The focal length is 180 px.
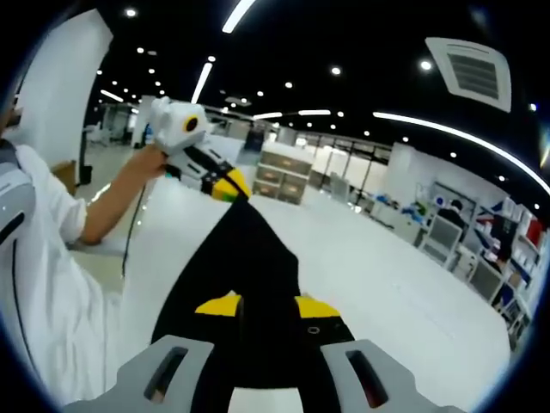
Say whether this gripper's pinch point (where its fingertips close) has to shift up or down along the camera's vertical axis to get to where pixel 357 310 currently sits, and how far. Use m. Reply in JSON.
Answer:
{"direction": "down", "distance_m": 0.128}

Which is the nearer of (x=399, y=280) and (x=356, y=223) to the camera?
(x=399, y=280)

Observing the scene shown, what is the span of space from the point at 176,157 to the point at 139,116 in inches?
296.10

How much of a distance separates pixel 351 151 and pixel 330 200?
5091 millimetres

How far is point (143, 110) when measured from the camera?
4765mm

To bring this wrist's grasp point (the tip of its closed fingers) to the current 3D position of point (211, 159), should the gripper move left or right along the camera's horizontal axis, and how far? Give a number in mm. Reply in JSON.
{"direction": "left", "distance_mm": 101}

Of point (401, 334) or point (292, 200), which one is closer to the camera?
point (401, 334)

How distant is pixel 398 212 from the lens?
2.315 meters

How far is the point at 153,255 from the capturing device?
0.279 m

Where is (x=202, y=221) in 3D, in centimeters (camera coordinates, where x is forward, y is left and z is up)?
(45.6, 18.0, -2.2)

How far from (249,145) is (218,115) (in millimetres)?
1651

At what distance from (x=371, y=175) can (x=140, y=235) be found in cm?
596.2

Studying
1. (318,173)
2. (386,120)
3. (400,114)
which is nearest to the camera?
(400,114)

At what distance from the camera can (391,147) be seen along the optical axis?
4259mm

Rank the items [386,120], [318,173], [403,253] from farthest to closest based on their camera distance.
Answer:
[318,173]
[386,120]
[403,253]

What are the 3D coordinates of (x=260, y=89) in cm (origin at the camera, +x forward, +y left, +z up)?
(425.1, 28.0, 347.9)

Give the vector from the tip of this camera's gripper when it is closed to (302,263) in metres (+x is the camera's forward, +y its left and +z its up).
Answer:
(0.272, -0.060, -0.060)

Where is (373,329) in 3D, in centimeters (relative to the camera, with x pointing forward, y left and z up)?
(23.5, -18.1, -20.6)

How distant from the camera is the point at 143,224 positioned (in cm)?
35.1

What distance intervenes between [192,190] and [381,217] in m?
5.042

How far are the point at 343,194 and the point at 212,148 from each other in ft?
8.658

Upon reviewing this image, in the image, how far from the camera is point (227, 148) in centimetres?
131.7

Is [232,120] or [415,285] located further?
[232,120]

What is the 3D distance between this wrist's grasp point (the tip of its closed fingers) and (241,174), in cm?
18.9

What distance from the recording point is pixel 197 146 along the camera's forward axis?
260 millimetres

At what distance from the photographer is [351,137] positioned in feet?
17.025

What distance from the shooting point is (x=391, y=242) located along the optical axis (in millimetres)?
742
